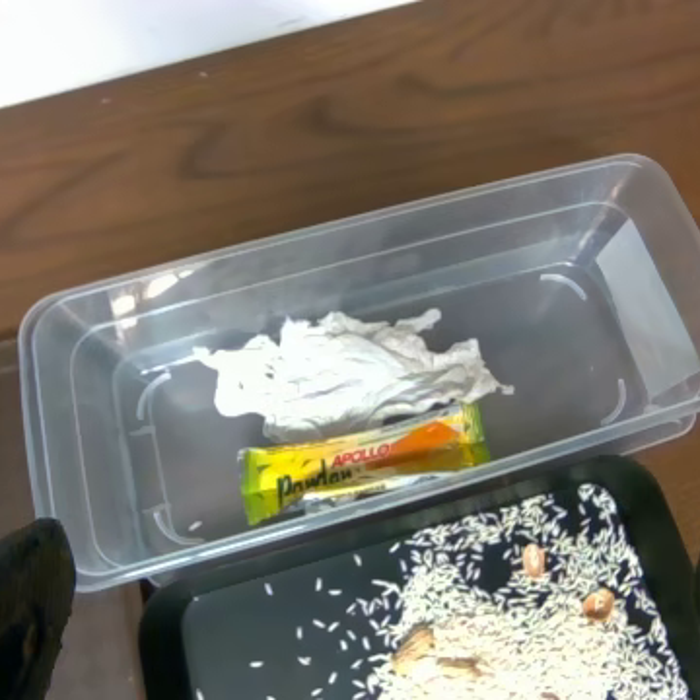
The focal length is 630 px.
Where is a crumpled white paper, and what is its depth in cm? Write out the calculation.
Location: (345, 376)
Opposite edges: (214, 400), (478, 341)
Size in pixels = sqrt((478 - 214)^2 + (400 - 341)^2) = 271 px
Physical size: about 15.6 cm
Depth = focal length * physical size / size in pixels = 630 * 15.6 / 271 = 36.3 cm
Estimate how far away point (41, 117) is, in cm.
44.6
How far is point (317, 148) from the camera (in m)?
0.444
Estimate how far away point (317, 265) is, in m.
0.330
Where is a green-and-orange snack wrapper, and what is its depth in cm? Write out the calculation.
Location: (366, 463)
Opposite edges: (243, 490), (479, 425)
Size in pixels = sqrt((479 - 243)^2 + (490 - 425)^2) = 245 px
Physical size: about 13.5 cm
Depth = focal length * physical size / size in pixels = 630 * 13.5 / 245 = 34.7 cm
